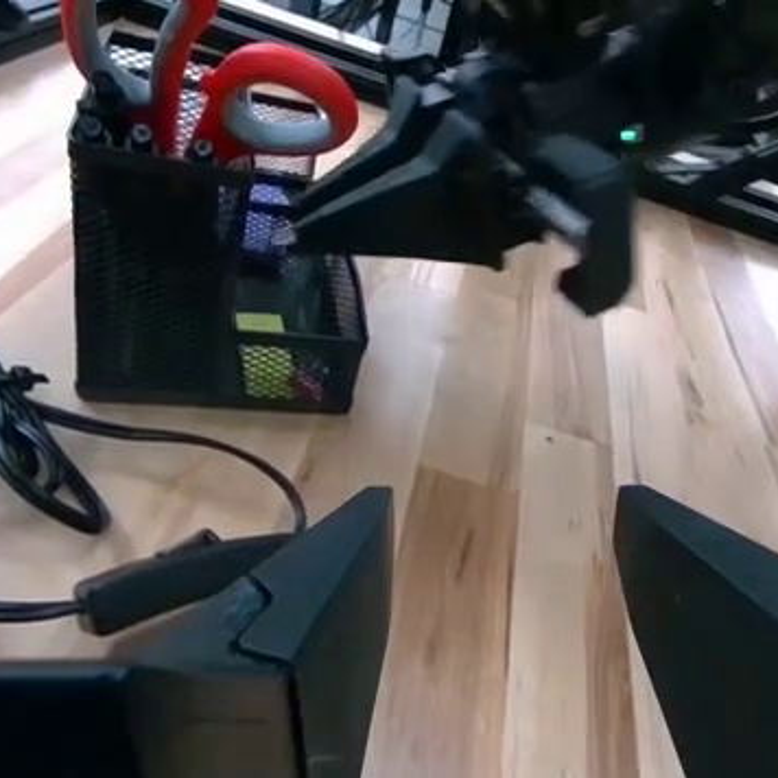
Operator: between the organizer seen at (219,317) and the red-handled scissors seen at (263,64) which is further from camera
Robot: organizer
Operator: What's the spatial distance between the organizer seen at (219,317) and the red-handled scissors seen at (263,64)? (in millimetres) Just the number.
Robot: 98
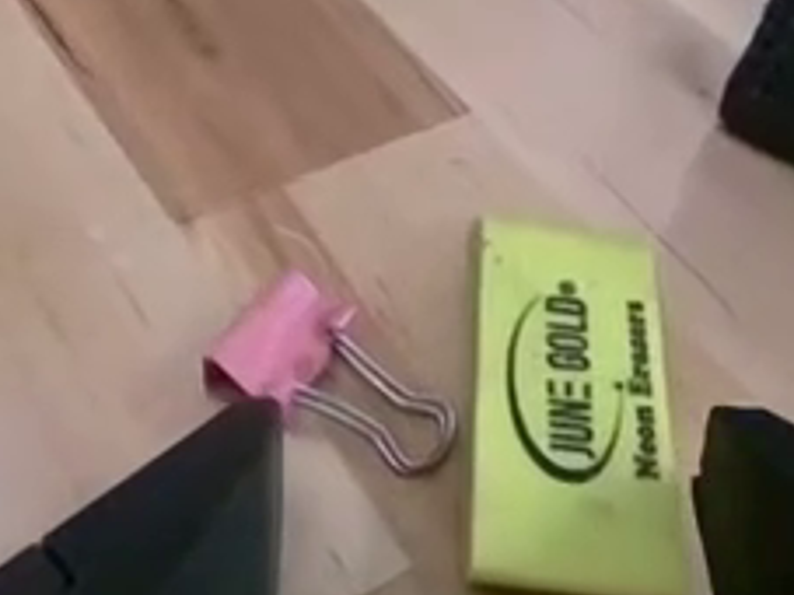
Operator: What's the spatial distance between the yellow eraser seen at (578,495) and the pink binder clip seen at (271,358)? (in millimetres) Just the number.
Robot: 35
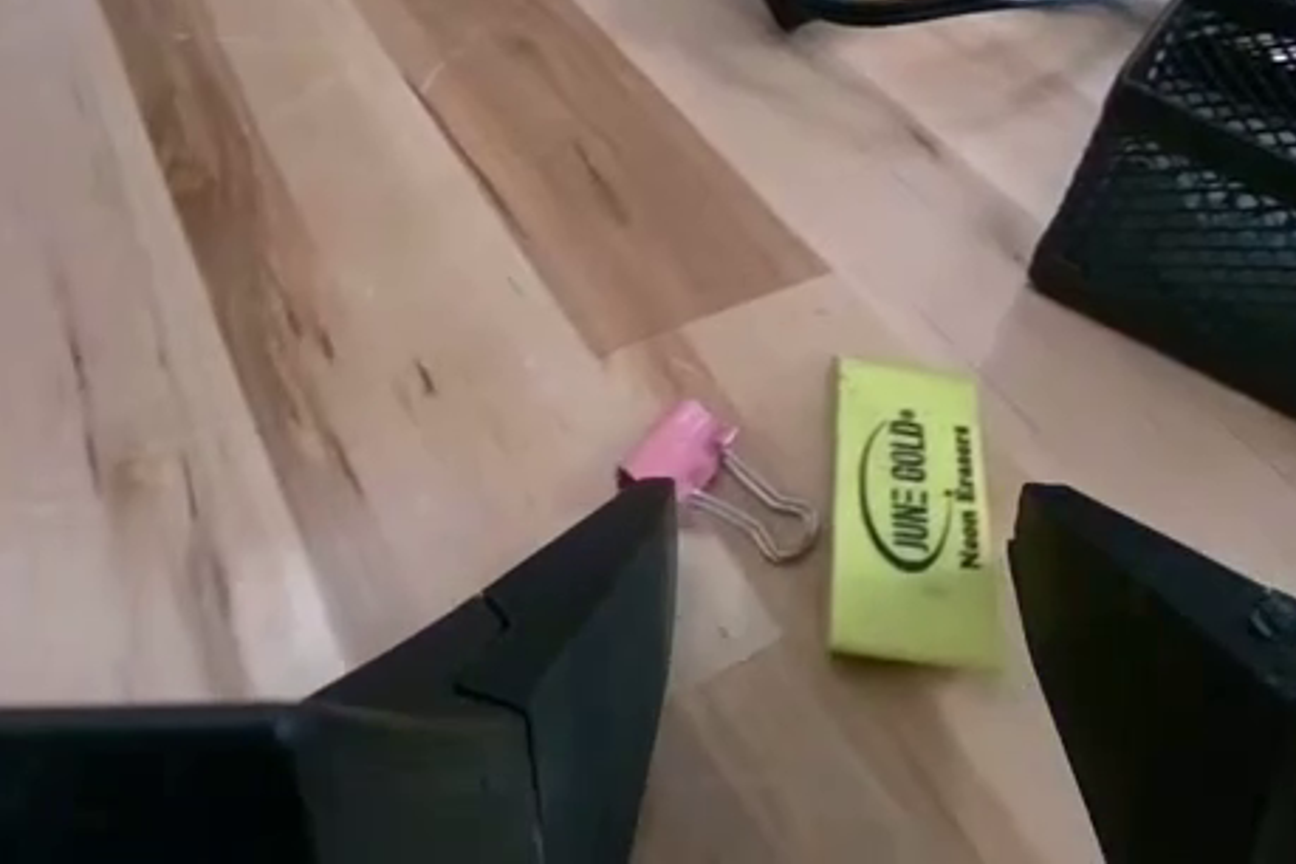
Operator: What's the spatial distance between the small yellow eraser seen at (916,591) and the pink binder clip seen at (684,453)? (in millimetres) Just the number.
Robot: 35
